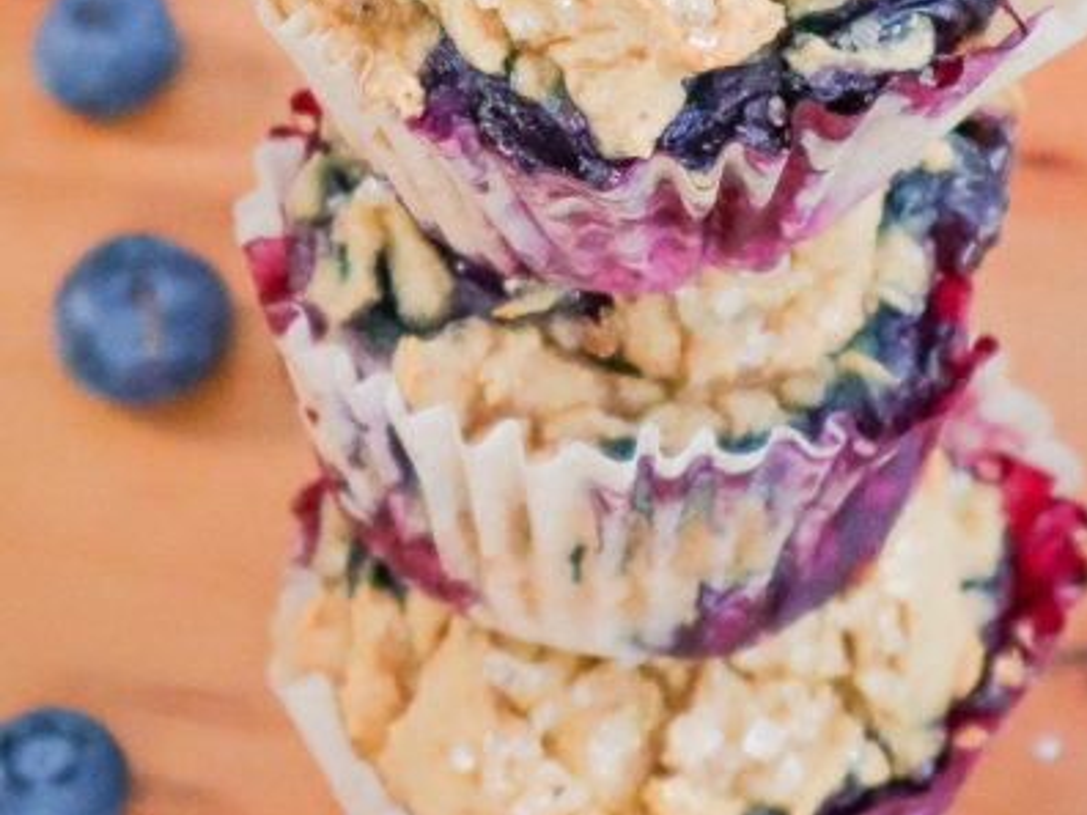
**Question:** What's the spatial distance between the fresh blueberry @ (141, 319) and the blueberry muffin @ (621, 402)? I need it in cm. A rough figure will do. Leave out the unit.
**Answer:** 10

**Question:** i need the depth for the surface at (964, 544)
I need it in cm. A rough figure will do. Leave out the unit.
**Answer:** 26

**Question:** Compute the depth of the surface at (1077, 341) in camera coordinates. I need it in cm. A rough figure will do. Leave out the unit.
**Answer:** 31

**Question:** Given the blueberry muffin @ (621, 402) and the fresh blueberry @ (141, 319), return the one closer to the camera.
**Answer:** blueberry muffin

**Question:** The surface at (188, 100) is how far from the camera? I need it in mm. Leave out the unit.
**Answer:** 328

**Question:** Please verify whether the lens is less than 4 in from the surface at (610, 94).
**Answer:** No

